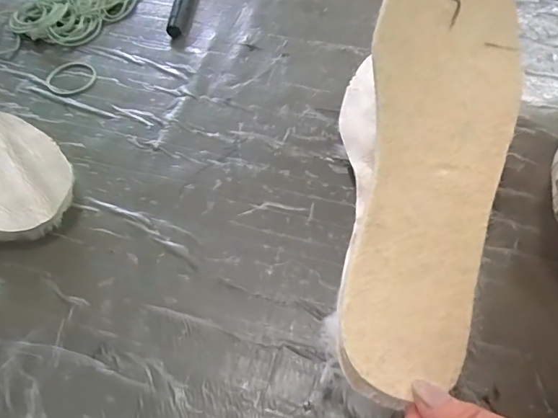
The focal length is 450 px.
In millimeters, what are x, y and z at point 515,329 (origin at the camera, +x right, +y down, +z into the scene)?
(138, 71, 262)

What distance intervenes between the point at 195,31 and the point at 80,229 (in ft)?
0.732

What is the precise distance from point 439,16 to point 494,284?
0.168 m

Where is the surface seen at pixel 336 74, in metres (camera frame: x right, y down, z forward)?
(0.051, -0.118, 0.390)

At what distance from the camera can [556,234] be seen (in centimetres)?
29.6

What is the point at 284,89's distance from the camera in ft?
1.263

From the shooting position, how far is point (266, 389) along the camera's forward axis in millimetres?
249

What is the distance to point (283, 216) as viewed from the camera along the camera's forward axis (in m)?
0.313

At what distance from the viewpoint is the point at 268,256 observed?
0.975 feet

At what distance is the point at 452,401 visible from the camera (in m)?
0.198

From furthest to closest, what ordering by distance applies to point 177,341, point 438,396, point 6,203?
point 6,203 > point 177,341 > point 438,396

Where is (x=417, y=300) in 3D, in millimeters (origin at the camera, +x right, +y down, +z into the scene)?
(72, 48, 232)

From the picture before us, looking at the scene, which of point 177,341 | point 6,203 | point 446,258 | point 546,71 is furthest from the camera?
point 546,71

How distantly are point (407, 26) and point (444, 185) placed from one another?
0.097 m

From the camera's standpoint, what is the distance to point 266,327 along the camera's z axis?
0.887 ft

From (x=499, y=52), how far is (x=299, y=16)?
8.48 inches

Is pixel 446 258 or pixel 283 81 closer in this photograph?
pixel 446 258

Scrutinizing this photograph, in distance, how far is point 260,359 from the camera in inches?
10.21

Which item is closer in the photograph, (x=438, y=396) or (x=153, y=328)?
(x=438, y=396)

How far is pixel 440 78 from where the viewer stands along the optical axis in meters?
0.268

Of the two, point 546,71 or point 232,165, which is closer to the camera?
point 232,165

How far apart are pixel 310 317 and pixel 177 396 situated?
0.289 feet

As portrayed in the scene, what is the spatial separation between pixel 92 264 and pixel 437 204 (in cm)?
22.2
